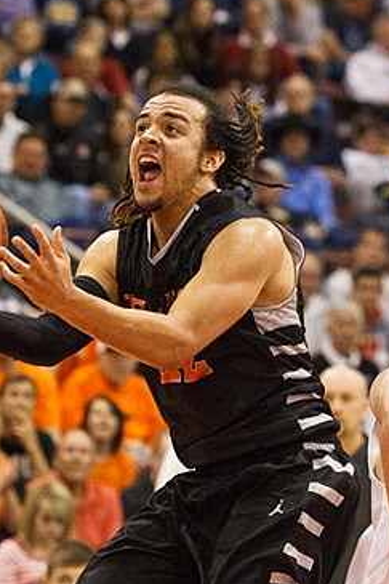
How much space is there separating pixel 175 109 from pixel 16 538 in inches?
139

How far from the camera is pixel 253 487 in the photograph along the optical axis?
4.58m

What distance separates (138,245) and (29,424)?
422 centimetres

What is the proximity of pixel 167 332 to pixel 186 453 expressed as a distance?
59cm

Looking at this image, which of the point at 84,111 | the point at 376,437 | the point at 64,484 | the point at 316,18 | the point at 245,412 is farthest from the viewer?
the point at 316,18

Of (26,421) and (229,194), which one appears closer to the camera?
(229,194)

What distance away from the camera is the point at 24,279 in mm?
4106

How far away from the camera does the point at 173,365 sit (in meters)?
4.37

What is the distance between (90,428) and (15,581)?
1.51m

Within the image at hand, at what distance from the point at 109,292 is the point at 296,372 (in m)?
0.60

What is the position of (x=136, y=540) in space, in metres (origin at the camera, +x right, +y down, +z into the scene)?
(-0.16, 0.70, 4.71)

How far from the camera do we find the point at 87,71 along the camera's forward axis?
12385 mm

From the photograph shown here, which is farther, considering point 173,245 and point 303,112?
point 303,112

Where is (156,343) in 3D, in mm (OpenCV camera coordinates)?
(-97, 129, 4233)

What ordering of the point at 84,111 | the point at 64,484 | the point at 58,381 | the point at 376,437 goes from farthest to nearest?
the point at 84,111, the point at 58,381, the point at 64,484, the point at 376,437

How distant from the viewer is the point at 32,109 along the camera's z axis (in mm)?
12084

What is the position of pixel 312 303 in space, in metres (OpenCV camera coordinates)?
(0.76, 0.07, 10.83)

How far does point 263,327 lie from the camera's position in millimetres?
4621

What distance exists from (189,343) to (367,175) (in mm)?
9387

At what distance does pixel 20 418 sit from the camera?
889 centimetres

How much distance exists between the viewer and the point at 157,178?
4.73 m

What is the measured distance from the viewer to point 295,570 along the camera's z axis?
443 cm
